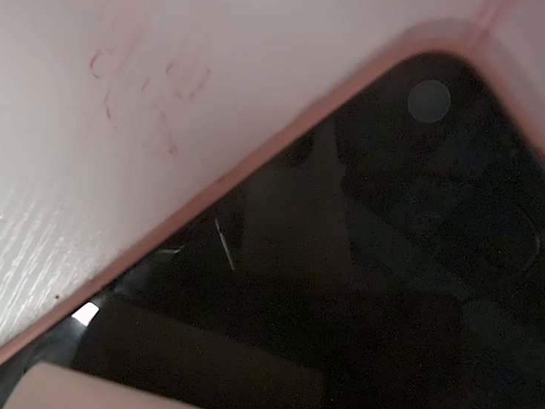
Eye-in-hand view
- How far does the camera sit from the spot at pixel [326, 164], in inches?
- 4.3 inches
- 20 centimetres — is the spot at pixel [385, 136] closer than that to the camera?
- Yes
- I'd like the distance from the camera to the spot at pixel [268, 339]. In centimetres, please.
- 11.5 centimetres
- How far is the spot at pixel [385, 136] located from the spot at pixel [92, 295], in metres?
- 0.073 metres
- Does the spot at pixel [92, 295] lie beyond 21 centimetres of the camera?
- No
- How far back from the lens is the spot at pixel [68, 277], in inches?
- 4.8 inches
